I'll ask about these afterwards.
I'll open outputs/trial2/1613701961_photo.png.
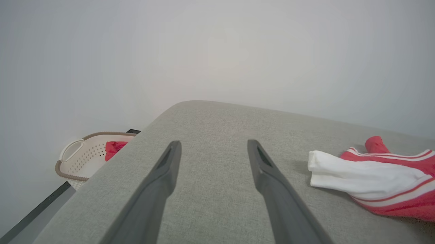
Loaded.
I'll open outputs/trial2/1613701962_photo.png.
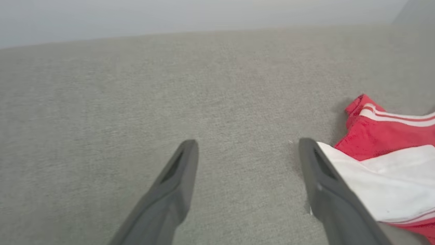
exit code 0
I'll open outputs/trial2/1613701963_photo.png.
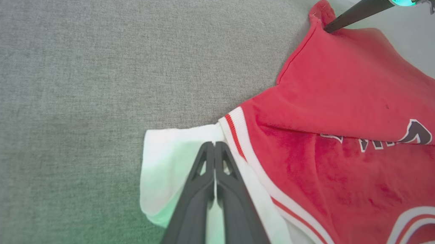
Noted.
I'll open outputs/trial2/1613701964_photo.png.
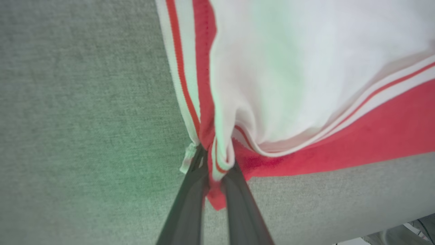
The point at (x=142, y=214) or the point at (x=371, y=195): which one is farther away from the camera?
The point at (x=371, y=195)

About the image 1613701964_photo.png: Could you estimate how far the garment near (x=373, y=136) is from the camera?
Approx. 106 mm

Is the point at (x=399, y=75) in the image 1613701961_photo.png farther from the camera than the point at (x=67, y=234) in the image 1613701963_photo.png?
Yes

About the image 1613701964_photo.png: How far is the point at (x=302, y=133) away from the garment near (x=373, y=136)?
Approx. 56 mm

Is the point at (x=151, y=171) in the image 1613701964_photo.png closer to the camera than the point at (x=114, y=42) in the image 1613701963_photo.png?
Yes

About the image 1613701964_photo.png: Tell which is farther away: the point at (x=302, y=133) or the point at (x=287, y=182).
The point at (x=287, y=182)

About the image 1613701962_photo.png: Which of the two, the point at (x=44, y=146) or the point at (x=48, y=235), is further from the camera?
The point at (x=44, y=146)

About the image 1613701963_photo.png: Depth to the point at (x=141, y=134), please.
Approx. 129 mm

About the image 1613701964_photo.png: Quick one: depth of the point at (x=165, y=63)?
Approx. 77 mm

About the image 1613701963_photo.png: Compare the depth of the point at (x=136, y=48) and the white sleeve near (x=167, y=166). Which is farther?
The point at (x=136, y=48)

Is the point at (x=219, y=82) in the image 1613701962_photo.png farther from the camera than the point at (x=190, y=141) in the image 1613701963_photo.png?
Yes

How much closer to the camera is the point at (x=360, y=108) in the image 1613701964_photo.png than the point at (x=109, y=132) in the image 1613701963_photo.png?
28 mm

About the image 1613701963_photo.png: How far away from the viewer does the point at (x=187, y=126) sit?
Approx. 140 mm

